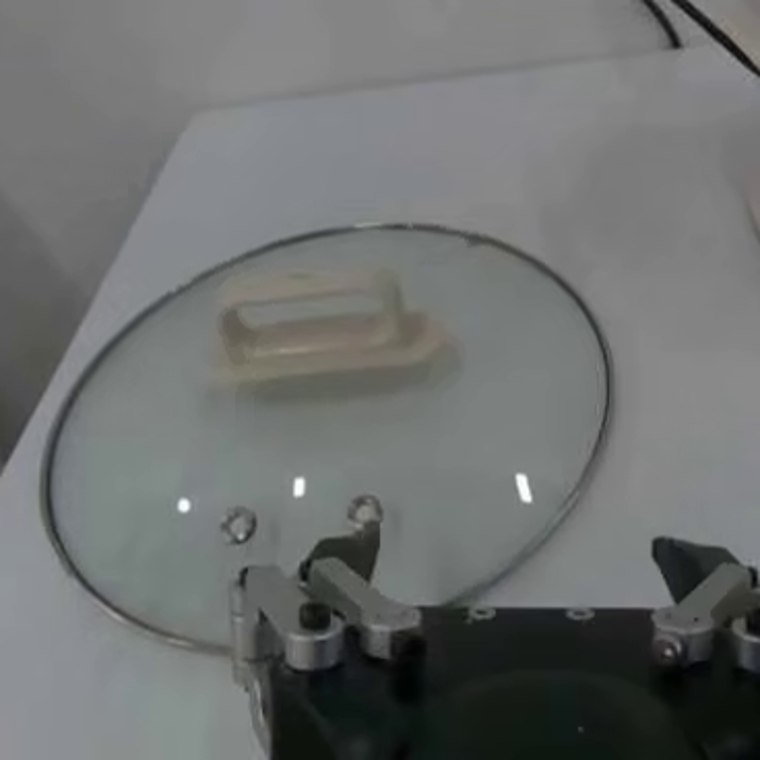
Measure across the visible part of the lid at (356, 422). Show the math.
Actual size ≈ 27.8 cm
Edges: (45, 491), (608, 367)
Apparent size = √((608 - 45)² + (491 - 367)²) = 576 px
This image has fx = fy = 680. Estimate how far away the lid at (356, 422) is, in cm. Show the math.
Distance = focal length × actual size / apparent size = 680 × 27.8 / 576 = 32.8 cm
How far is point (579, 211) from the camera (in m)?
0.450
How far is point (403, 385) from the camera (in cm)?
34.5
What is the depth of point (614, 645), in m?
0.153
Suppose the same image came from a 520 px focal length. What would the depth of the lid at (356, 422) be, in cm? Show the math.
Distance = focal length × actual size / apparent size = 520 × 27.8 / 576 = 25.1 cm
